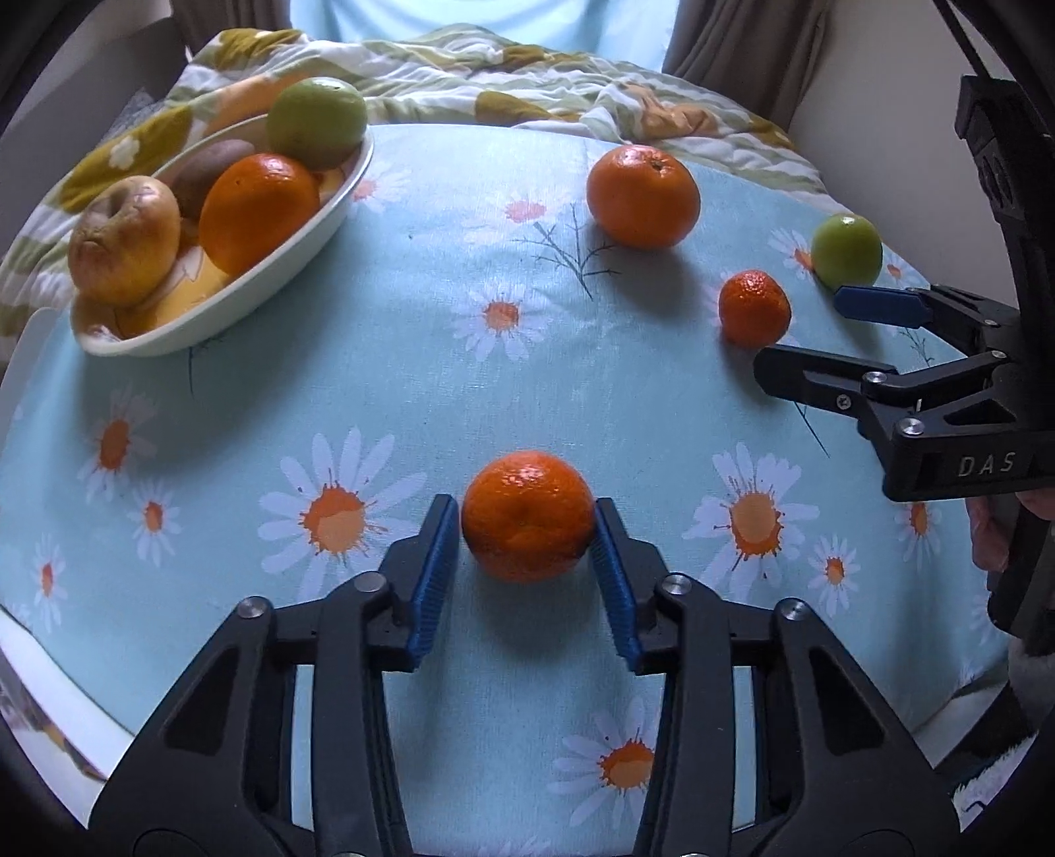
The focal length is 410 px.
1. For a person facing the camera, which one is on their left, the apple or the big orange seen at (643, 197)?
the apple
2. Loading items starting from the right side of the image, is the apple loaded before or after the big orange seen at (643, 197)?
before
3. Scanning the photo from top to bottom, which of the big orange seen at (643, 197) or the mandarin seen at (527, 523) would you reach first?
the big orange
4. If someone denied that the mandarin seen at (527, 523) is farther from the camera than the apple, would they be wrong or right?
right
5. Using screen coordinates where y increases downward, is the dy needed to move a cursor from the mandarin seen at (527, 523) to the apple negative or positive?
negative
